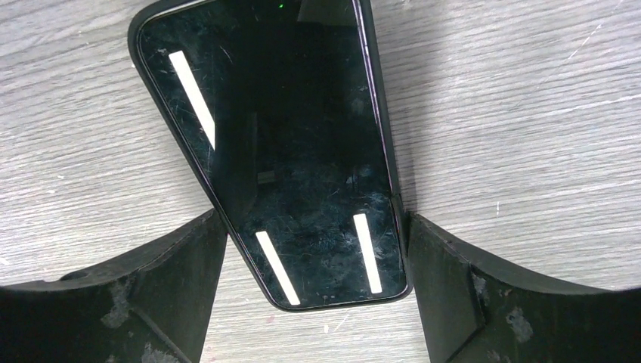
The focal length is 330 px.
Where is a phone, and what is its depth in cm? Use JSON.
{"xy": [259, 68], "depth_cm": 10.5}
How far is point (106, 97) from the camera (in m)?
0.12
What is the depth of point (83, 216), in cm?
15.7
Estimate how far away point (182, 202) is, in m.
0.15
